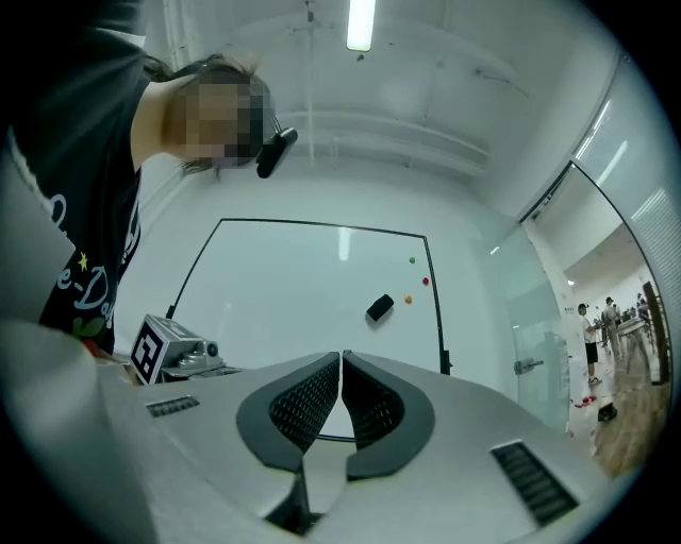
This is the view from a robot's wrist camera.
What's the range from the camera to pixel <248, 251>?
68.6 centimeters.
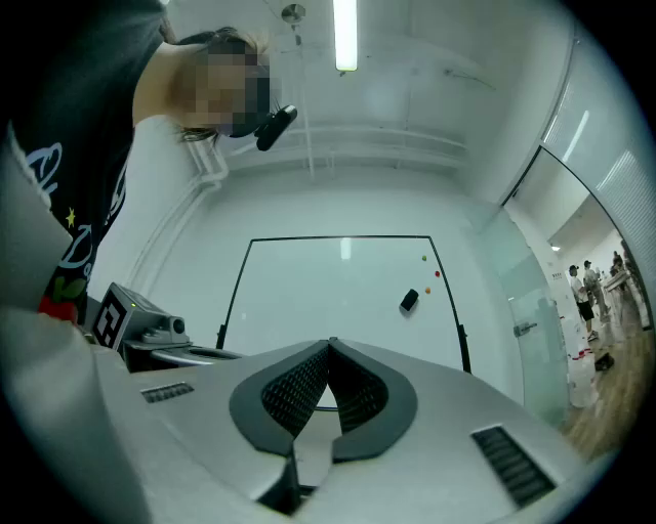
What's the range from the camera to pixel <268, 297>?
73.2 centimeters.
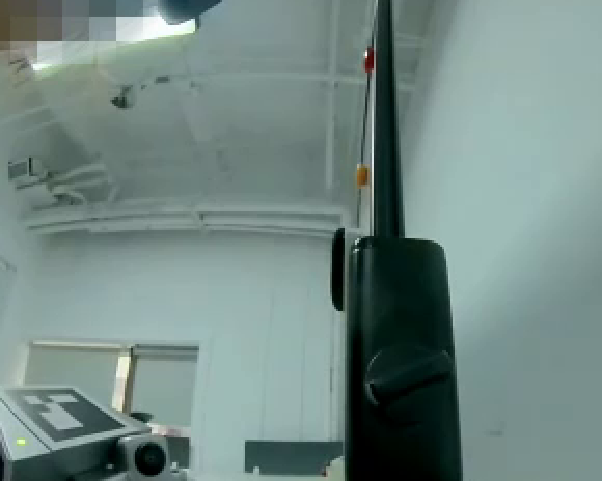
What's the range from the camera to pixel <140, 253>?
297.3 centimeters.
